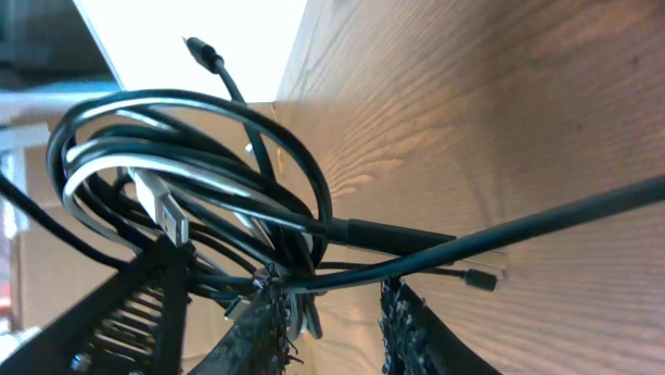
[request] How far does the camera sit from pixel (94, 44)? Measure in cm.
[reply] 82.3 cm from the camera.
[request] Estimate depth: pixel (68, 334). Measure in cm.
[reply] The camera is 13.6 cm from pixel (68, 334).
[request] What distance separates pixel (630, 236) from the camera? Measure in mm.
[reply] Around 175 mm.
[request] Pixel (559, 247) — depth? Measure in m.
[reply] 0.211 m from the camera.
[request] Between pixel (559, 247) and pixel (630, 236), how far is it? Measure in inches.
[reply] 1.6 in
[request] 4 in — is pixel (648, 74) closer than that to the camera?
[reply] no
